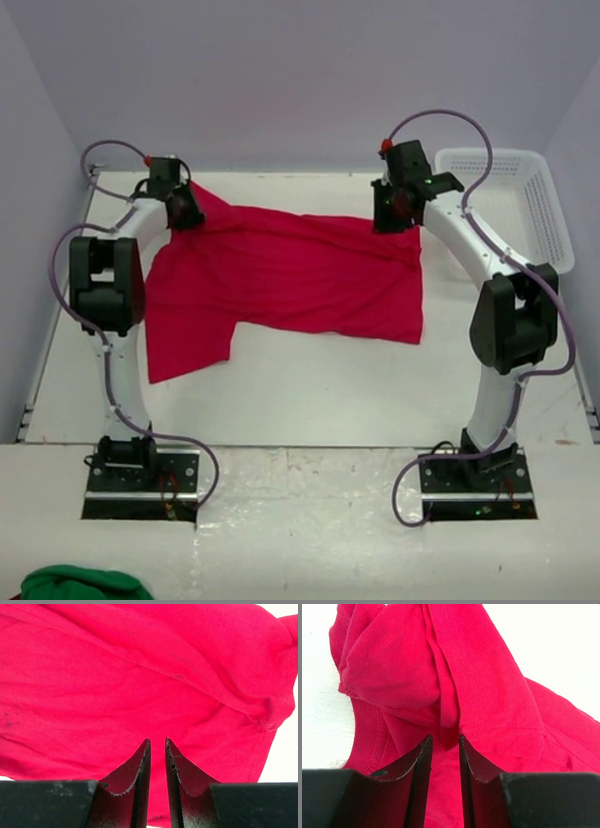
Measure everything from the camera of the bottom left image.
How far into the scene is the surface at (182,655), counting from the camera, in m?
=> 0.227 m
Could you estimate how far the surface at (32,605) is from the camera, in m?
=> 0.259 m
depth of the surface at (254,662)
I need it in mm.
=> 212 mm
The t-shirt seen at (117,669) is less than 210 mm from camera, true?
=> No
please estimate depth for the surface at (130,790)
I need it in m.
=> 0.067 m
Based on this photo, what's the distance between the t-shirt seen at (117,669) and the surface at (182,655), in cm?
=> 8.8 cm
